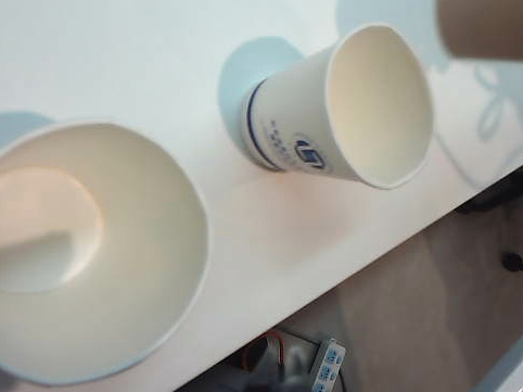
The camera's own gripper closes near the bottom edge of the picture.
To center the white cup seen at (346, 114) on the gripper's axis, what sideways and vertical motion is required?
Right: 1.7 cm, down: 2.2 cm.
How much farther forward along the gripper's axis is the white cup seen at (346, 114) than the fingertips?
18.8 cm.
